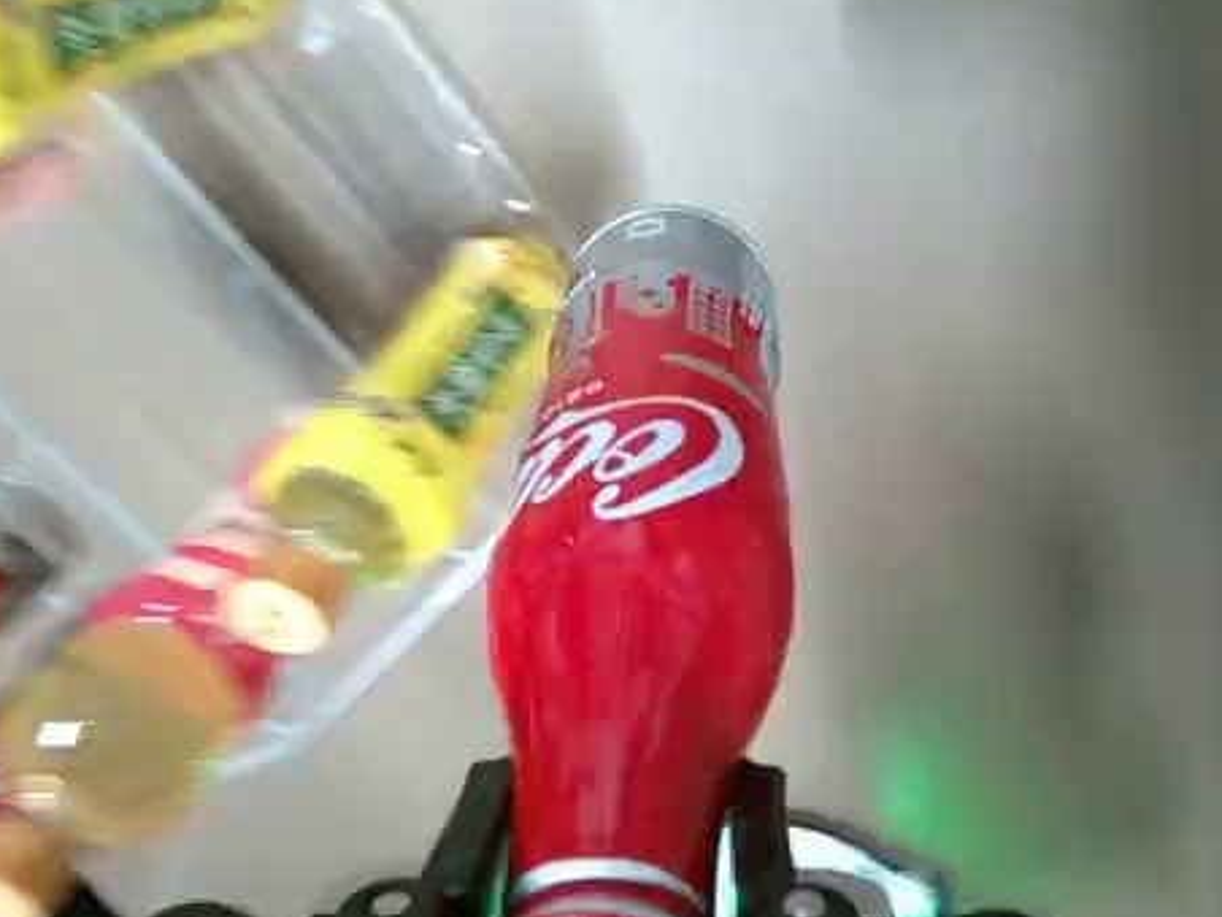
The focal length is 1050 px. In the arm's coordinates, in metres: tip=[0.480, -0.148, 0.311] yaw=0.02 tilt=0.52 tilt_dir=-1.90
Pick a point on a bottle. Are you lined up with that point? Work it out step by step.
Bottle: pixel (642, 580)
Going straight down, the gripper lands at: (830, 144)
Offset right in the image ≈ 0.001 m
Offset up in the image ≈ 0.038 m (as if seen from straight overhead; perspective puts the point's pixel below the landing spot)
Image right, in the arm's axes = (cos(yaw), sin(yaw)) = (cos(0.02), sin(0.02)) = (1.000, 0.020)
Image up, in the arm's axes = (-sin(yaw), cos(yaw)) = (-0.020, 1.000)
Move = offset right × image right + offset up × image up = 0.001 × (1.000, 0.020) + 0.038 × (-0.020, 1.000) = (0.000, 0.038) m
New position = tip + move = (0.480, -0.148) + (0.000, 0.038) = (0.480, -0.110) m
Length of the move = √(0.000² + 0.038²) = 0.038 m
Lined up (within 0.02 m)? 0.038 ≥ 0.02, so no
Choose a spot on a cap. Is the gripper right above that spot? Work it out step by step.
Cap: pixel (6, 877)
Going straight down, the gripper lands at: (830, 144)
Offset right in the image ≈ -0.189 m
Offset up in the image ≈ -0.120 m
Image right, in the arm's axes = (cos(yaw), sin(yaw)) = (cos(0.02), sin(0.02)) = (1.000, 0.020)
Image up, in the arm's axes = (-sin(yaw), cos(yaw)) = (-0.020, 1.000)
Move = offset right × image right + offset up × image up = -0.189 × (1.000, 0.020) + (-0.120) × (-0.020, 1.000) = (-0.187, -0.124) m
New position = tip + move = (0.480, -0.148) + (-0.187, -0.124) = (0.293, -0.272) m
Length of the move = √((-0.187)² + (-0.124)²) = 0.224 m
Lined up (within 0.02 m)? 0.224 ≥ 0.02, so no
